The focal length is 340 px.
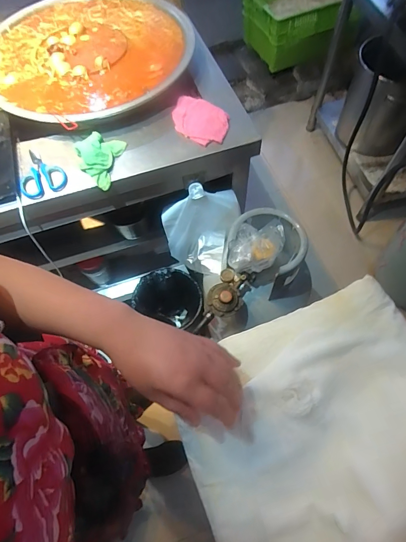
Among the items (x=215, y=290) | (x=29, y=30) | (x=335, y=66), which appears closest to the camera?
(x=215, y=290)

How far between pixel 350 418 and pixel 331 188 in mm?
1677

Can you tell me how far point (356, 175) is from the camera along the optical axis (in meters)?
1.631

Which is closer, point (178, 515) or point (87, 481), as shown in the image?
point (87, 481)

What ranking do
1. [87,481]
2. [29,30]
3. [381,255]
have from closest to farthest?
[87,481]
[29,30]
[381,255]

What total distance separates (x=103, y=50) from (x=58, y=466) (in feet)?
3.365

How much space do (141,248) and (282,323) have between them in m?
0.941

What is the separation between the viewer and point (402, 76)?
4.254 feet

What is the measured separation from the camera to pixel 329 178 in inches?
73.68

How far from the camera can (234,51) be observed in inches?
87.54

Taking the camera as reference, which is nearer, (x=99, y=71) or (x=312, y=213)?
(x=99, y=71)

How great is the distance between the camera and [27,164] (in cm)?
79.4

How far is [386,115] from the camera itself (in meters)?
1.464

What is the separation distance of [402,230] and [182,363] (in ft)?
3.877

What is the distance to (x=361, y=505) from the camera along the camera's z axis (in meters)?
0.367

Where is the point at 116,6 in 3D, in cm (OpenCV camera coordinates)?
(-25.8, -79.0, 100.5)

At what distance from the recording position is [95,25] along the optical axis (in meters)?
0.981

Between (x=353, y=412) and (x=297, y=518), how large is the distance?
5.41 inches

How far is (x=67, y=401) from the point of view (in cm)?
39.5

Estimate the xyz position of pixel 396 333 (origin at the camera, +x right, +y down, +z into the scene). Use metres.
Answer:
(0.267, 0.086, 0.465)

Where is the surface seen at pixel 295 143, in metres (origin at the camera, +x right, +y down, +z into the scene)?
(0.565, -0.780, 2.050)

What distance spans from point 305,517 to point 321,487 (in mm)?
36

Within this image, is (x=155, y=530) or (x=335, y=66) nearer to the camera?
(x=155, y=530)
